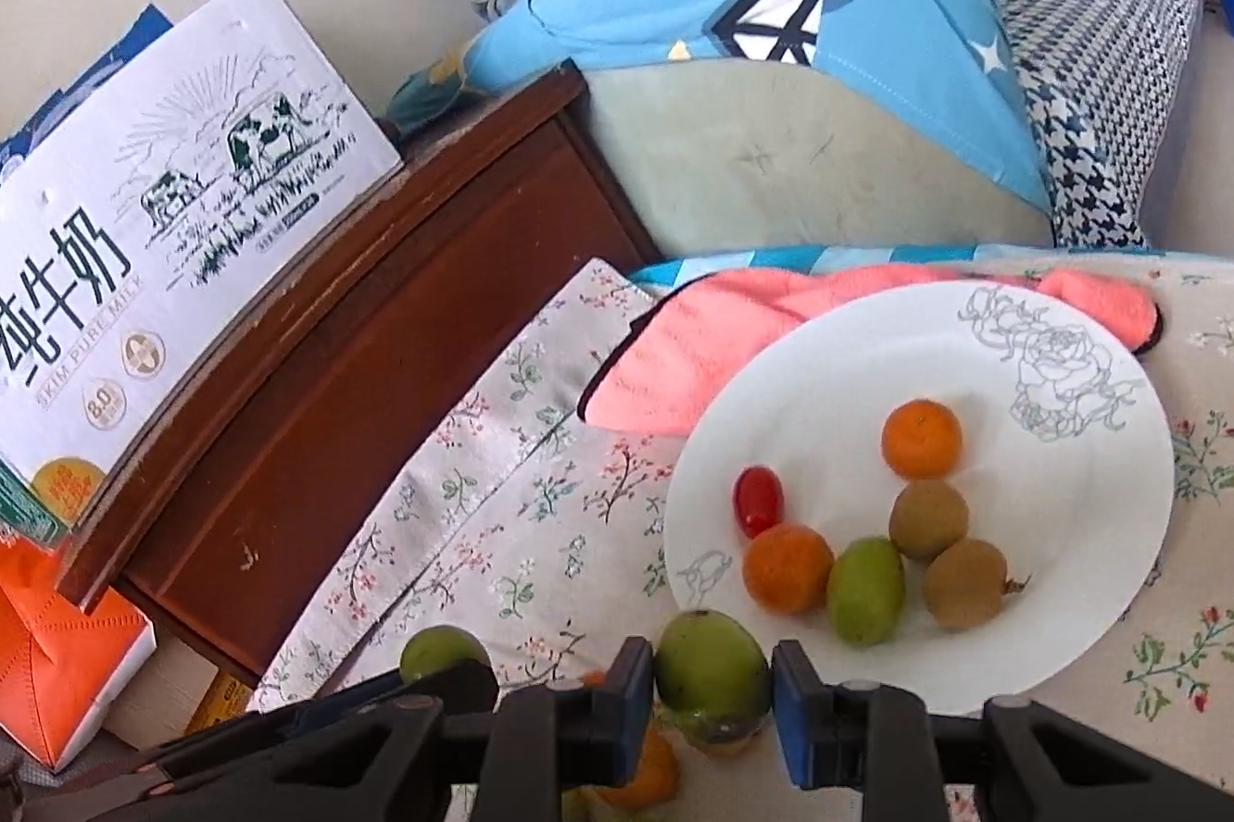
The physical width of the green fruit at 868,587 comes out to 1 inch.
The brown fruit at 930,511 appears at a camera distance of 9 inches.
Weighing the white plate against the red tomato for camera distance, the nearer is the white plate.
